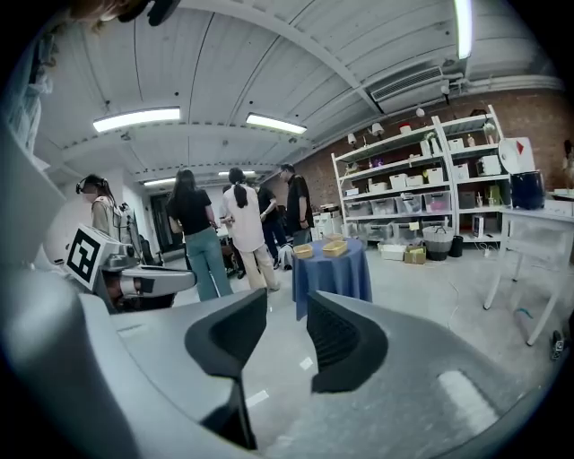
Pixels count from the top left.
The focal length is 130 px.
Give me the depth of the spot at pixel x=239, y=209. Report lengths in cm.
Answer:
~130.2 cm.
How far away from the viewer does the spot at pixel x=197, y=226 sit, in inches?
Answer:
~45.9 in.
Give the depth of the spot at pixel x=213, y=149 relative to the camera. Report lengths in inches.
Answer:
~113.2 in.
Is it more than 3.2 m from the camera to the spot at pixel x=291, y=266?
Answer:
No.
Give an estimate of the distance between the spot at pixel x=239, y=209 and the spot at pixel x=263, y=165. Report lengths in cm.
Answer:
~391.2 cm.
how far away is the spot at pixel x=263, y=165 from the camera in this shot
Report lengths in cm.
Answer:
~461.9 cm.
